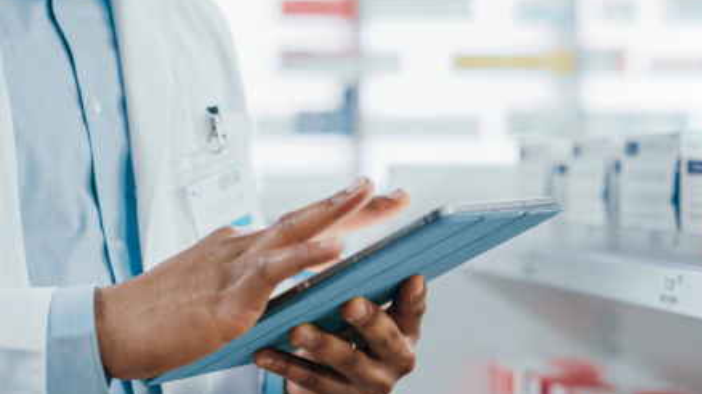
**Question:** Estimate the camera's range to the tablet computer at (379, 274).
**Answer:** Roughly 24.9 inches.

